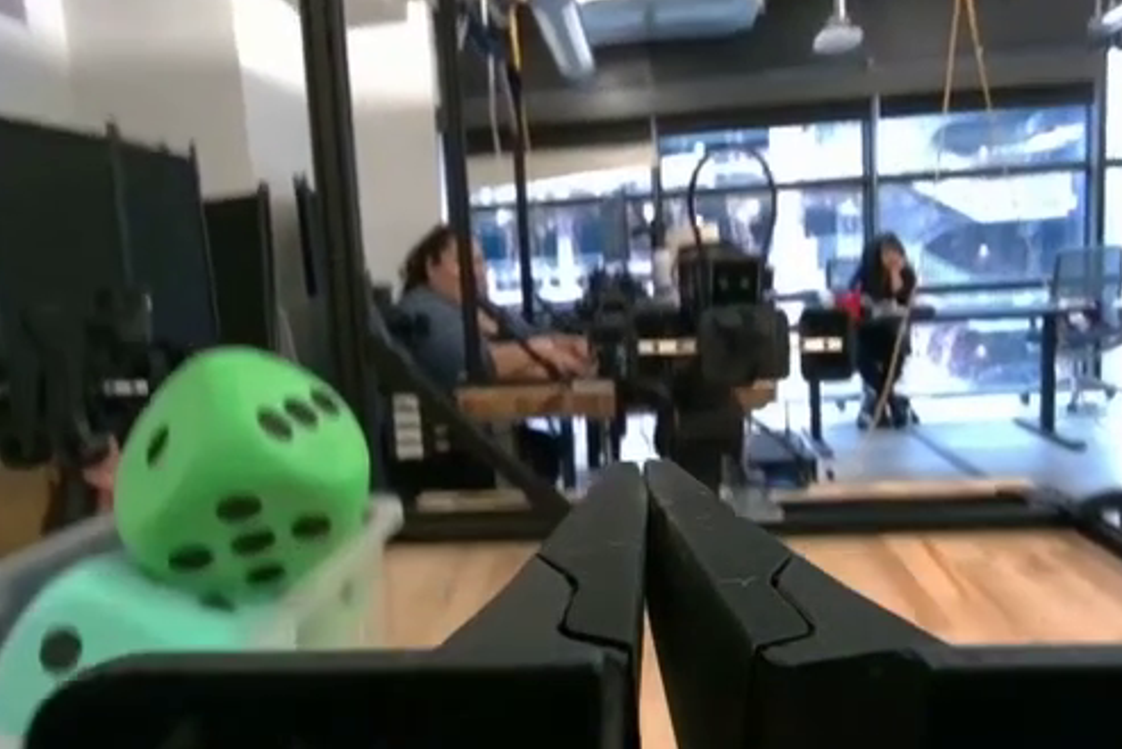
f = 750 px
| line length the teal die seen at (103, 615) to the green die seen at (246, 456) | 76 mm |
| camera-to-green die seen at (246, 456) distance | 285 mm |
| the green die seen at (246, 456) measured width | 104 mm |
